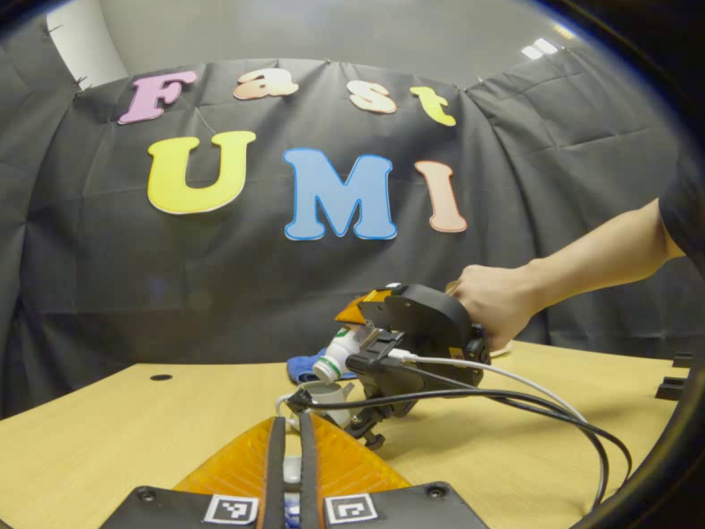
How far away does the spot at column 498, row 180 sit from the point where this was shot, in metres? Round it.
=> roughly 1.05 m
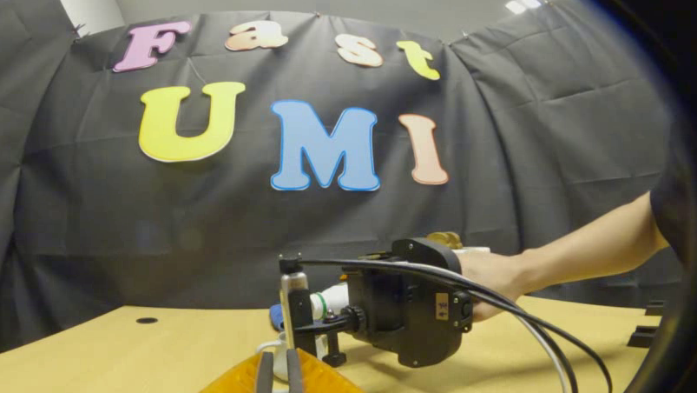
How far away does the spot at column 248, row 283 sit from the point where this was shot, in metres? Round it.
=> roughly 0.73 m
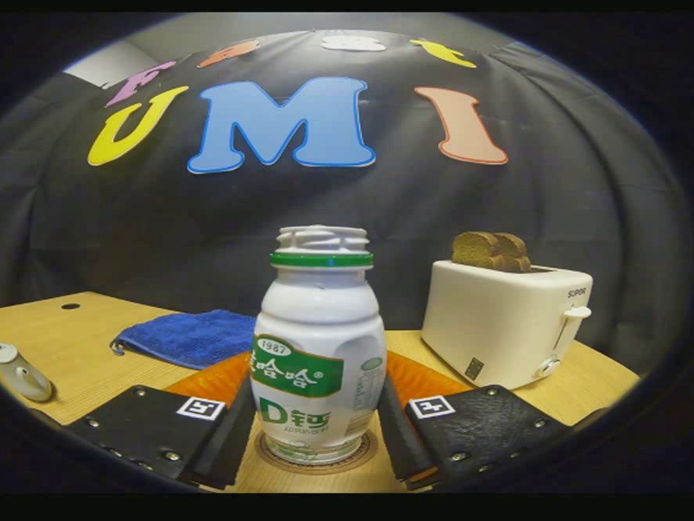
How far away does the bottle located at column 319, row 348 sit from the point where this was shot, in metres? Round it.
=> roughly 0.08 m
